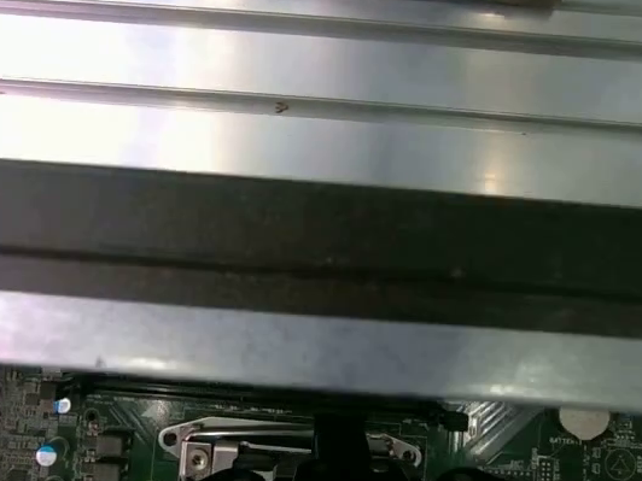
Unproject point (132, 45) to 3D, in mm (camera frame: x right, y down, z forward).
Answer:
(-89, -92, 224)

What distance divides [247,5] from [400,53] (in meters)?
0.075

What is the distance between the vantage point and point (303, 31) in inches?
9.00

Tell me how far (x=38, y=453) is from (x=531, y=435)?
19.0 centimetres

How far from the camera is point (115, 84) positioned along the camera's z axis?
223 millimetres

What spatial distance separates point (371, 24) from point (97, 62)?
0.130 m

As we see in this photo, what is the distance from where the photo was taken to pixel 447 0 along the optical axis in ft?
0.754

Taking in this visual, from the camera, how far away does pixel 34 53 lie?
222mm

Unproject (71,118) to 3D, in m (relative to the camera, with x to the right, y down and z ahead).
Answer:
(-0.117, -0.057, 0.221)

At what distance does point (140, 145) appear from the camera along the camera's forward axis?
0.728 ft

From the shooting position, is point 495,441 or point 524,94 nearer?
point 495,441

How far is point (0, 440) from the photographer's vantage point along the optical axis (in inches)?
7.13

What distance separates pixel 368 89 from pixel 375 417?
14.6 centimetres

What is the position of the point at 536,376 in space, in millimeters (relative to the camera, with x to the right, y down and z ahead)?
(54, 34, 120)

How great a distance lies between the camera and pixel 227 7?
0.226 m

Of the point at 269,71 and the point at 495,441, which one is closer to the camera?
the point at 495,441

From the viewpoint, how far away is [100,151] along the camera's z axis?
0.220 m

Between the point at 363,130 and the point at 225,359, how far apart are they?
145 mm

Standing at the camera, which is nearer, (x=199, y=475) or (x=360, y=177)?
(x=199, y=475)

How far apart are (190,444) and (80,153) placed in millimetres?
139

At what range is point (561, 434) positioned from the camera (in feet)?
0.620
